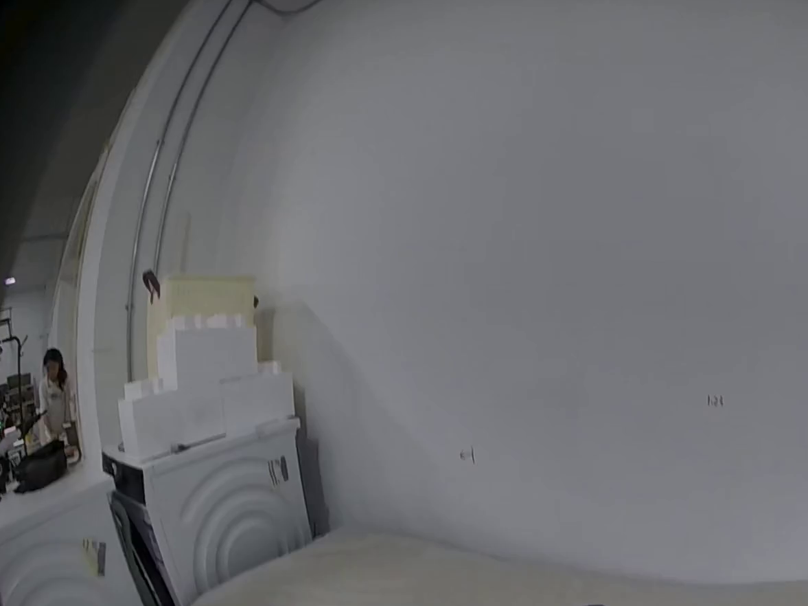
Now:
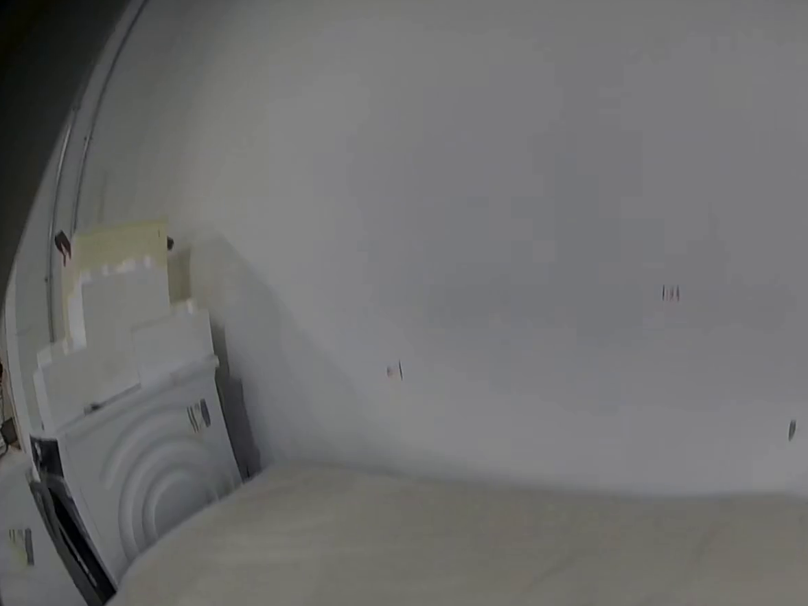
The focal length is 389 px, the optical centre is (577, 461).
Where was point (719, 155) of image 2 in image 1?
[760, 275]
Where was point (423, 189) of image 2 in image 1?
[500, 297]
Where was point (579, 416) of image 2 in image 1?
[631, 509]
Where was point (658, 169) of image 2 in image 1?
[706, 289]
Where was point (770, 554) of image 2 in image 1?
out of view
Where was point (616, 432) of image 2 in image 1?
[663, 524]
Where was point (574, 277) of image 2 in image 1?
[631, 387]
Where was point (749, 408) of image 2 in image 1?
[783, 504]
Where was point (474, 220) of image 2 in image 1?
[545, 330]
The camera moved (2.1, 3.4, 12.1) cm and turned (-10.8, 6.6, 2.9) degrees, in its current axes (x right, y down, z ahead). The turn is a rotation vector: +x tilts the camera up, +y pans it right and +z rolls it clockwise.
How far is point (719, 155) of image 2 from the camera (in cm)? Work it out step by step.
In image 1: (760, 275)
Lens distortion: too large to triangulate
Depth by eye ≈ 61.2 cm
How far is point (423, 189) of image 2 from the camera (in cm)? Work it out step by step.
In image 1: (500, 297)
Lens distortion: too large to triangulate
Depth by eye ≈ 68.8 cm
